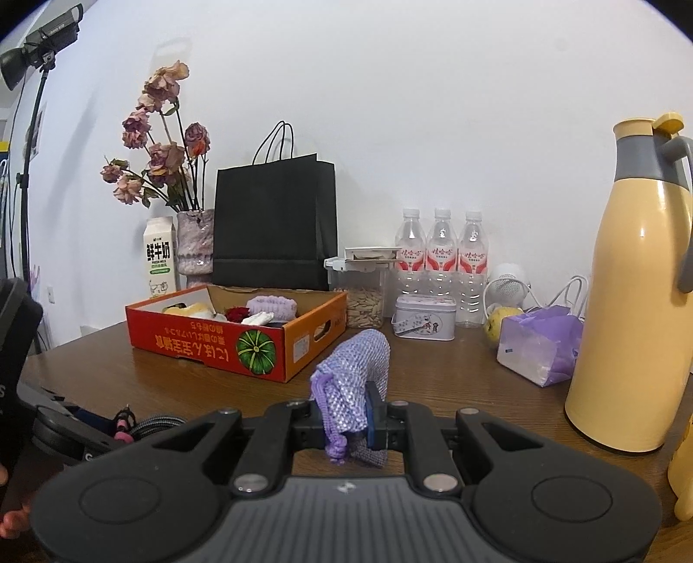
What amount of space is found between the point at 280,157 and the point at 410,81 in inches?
13.52

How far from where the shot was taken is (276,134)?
663mm

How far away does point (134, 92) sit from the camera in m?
0.748

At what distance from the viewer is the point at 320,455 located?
0.819ft

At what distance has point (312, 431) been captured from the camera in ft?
0.310

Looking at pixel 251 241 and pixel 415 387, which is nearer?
pixel 415 387

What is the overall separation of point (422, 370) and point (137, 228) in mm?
957

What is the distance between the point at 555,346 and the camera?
332 mm

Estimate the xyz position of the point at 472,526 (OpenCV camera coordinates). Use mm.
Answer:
(21, 36, 42)

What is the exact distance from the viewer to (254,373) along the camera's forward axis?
0.386m

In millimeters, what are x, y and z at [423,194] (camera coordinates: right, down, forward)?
(153, -239, 611)

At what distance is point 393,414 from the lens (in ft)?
0.334

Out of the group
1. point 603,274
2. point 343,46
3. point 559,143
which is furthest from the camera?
point 343,46

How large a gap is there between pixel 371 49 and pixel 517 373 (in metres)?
0.721

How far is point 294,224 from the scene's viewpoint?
0.581m

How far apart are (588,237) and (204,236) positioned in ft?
2.726

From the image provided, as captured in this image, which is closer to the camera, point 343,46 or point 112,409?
point 112,409

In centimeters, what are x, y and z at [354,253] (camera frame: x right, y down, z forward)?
(1.1, -9.7, 53.0)

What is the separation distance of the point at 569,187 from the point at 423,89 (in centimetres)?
36.7

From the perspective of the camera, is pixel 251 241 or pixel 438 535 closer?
pixel 438 535

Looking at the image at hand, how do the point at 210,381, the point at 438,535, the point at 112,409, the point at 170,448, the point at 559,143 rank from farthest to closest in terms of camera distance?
the point at 559,143 > the point at 210,381 > the point at 112,409 > the point at 170,448 > the point at 438,535

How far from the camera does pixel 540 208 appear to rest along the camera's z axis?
544 mm

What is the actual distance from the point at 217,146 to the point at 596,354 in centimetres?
88.1
